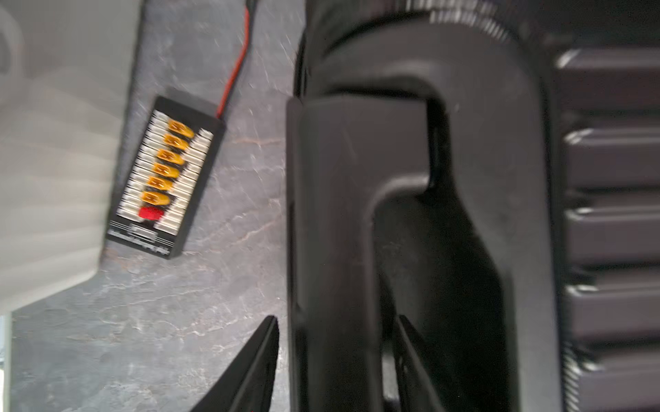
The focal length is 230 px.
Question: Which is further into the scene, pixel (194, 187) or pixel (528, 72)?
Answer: pixel (194, 187)

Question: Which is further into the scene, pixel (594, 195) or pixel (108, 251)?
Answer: pixel (108, 251)

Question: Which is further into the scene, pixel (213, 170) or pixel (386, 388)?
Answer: pixel (213, 170)

